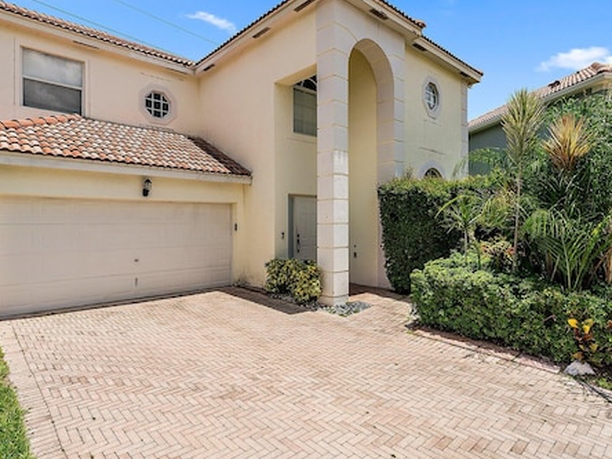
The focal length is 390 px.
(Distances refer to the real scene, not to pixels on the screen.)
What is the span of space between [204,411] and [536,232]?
633cm

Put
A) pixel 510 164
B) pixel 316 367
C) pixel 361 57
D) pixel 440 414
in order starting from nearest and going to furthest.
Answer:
pixel 440 414 → pixel 316 367 → pixel 510 164 → pixel 361 57

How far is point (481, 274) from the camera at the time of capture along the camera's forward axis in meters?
8.17

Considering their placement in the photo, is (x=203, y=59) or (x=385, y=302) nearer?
(x=385, y=302)

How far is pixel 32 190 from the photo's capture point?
914 centimetres

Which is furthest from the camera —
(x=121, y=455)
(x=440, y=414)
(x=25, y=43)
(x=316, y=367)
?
(x=25, y=43)

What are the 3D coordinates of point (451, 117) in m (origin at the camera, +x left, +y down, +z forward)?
(-6.04, -4.69, 16.46)

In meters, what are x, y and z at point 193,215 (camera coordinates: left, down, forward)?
(3.68, -0.46, 12.34)

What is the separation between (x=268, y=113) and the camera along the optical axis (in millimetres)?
12070

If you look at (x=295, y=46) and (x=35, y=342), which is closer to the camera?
(x=35, y=342)

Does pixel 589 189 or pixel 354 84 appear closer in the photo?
pixel 589 189

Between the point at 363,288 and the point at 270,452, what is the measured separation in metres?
9.17

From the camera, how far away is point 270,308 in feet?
34.5

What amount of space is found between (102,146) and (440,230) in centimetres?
989

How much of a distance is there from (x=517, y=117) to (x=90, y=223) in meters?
10.6

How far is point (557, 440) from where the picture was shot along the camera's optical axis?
4.60 m

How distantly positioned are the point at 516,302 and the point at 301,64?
8.15m

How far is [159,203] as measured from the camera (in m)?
11.6

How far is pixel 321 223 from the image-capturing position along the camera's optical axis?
10.8 m

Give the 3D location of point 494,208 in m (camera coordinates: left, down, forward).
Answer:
(-3.95, -0.45, 8.39)

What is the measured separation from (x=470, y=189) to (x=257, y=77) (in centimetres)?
734

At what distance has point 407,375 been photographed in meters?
6.40

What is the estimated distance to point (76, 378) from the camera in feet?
19.2
